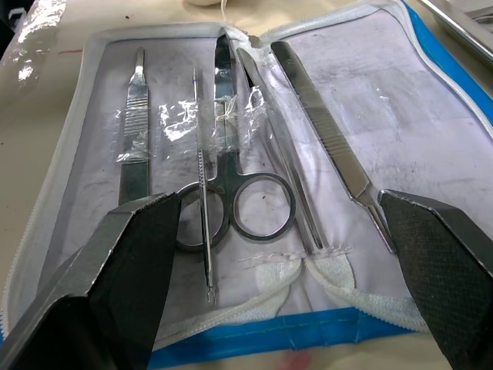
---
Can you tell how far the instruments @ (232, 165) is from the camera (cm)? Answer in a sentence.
From the lens, the instruments @ (232, 165) are about 11.4 centimeters away.

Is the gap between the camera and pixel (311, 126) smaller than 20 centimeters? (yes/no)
Yes

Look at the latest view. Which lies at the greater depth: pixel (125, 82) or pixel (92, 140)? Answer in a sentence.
Of pixel (125, 82) and pixel (92, 140), the more remote from the camera is pixel (125, 82).

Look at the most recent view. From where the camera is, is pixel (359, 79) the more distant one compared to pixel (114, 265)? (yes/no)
Yes

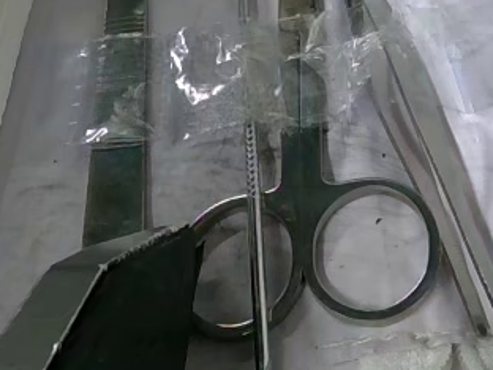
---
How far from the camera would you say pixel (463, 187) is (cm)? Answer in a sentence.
The estimated depth of pixel (463, 187) from the camera is 10.4 centimeters.

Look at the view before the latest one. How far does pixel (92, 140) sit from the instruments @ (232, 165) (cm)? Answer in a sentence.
distance from the instruments @ (232, 165) to pixel (92, 140) is roughly 6.3 centimeters

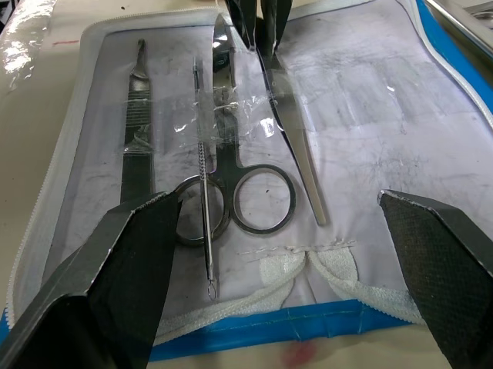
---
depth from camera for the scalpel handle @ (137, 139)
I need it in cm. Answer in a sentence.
Seen from the camera, the scalpel handle @ (137, 139) lies at a depth of 12.2 centimeters.

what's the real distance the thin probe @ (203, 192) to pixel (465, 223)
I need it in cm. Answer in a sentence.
A straight line from the thin probe @ (203, 192) to pixel (465, 223) would be 7.6 centimeters long.

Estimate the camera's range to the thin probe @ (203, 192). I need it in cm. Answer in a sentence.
The depth of the thin probe @ (203, 192) is 10.7 centimeters.

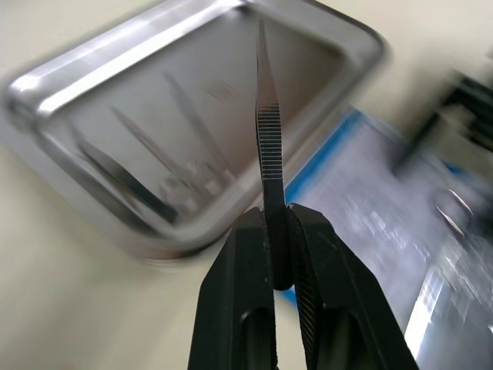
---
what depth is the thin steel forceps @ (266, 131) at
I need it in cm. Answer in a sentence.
Looking through the camera, the thin steel forceps @ (266, 131) are about 10.0 centimeters away.

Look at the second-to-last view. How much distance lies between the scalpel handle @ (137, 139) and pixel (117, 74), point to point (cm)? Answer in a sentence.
The distance separating the scalpel handle @ (137, 139) and pixel (117, 74) is roughly 5.1 centimeters.

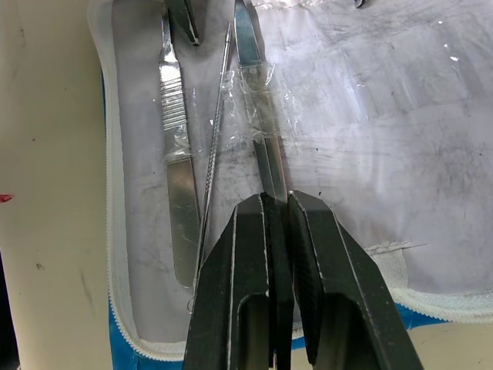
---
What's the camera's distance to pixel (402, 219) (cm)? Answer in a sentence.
The camera sees pixel (402, 219) at a depth of 10.4 centimeters.

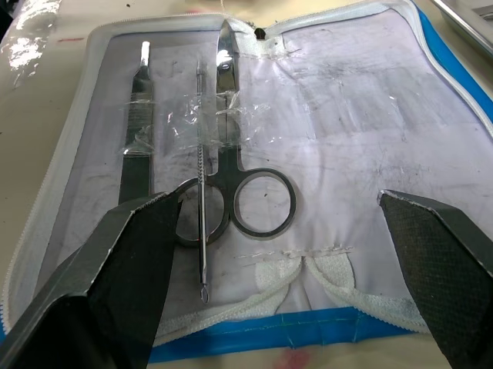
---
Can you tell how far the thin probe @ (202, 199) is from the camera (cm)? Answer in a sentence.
By my estimate, the thin probe @ (202, 199) is 10.4 centimeters from the camera.

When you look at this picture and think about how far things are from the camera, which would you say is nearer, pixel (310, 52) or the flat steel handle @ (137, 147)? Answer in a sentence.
Looking at pixel (310, 52) and the flat steel handle @ (137, 147), the camera sits closer to the flat steel handle @ (137, 147).

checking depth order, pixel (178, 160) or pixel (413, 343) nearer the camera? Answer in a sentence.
Depth-wise, of pixel (178, 160) and pixel (413, 343), the nearer is pixel (413, 343).

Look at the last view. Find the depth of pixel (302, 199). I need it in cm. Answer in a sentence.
Along the camera's viewing axis, pixel (302, 199) is 10.2 centimeters out.

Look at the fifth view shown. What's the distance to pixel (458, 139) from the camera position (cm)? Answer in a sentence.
The distance between the lens and pixel (458, 139) is 11.4 centimeters.

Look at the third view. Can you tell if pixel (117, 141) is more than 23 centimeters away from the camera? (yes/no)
No

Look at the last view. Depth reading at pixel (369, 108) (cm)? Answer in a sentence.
The camera sees pixel (369, 108) at a depth of 12.5 centimeters.

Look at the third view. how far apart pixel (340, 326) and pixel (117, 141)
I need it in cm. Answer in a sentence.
The direct distance between pixel (340, 326) and pixel (117, 141) works out to 10.4 centimeters.

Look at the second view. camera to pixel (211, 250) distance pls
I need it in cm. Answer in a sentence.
The z-distance from the camera to pixel (211, 250) is 10.8 centimeters.

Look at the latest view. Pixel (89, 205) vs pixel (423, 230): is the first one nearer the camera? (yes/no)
No

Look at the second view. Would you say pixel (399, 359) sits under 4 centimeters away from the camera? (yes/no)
No

